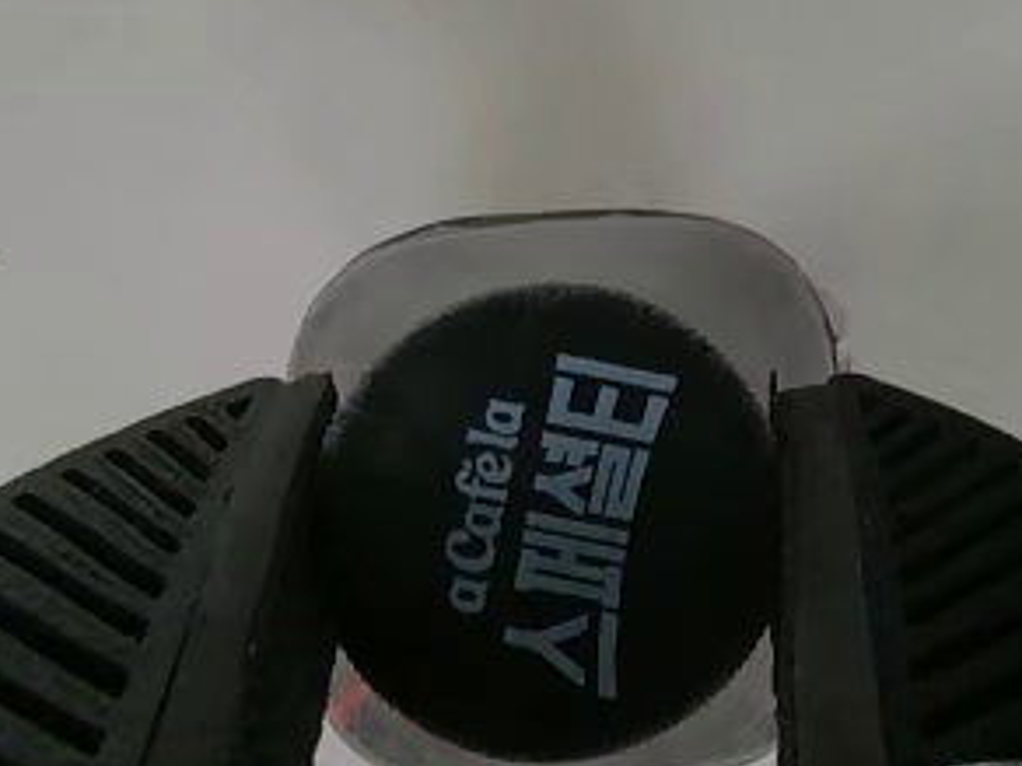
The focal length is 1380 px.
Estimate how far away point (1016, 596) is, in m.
0.088
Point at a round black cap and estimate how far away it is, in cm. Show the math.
Location: (551, 536)
Opposite edges: (535, 288), (556, 756)
Size in pixels = √((556 - 535)² + (756 - 288)²) = 468 px
True size ≈ 3.7 cm
Depth = focal length × true size / size in pixels = 1380 × 3.7 / 468 = 10.9 cm
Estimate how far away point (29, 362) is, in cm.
28.5
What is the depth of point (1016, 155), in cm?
29.3
